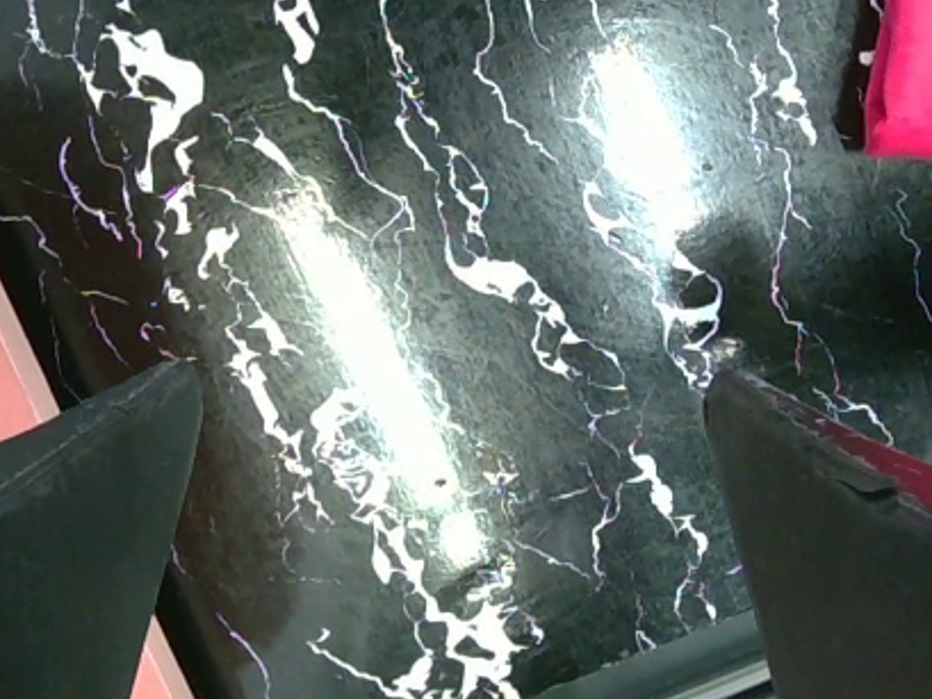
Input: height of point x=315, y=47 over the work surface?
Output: It's 0.0 cm up.
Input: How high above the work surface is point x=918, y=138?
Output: Its height is 2.0 cm.
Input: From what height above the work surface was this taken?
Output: The camera is at 32.6 cm.
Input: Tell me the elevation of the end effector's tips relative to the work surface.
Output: The drop is 18.5 cm.
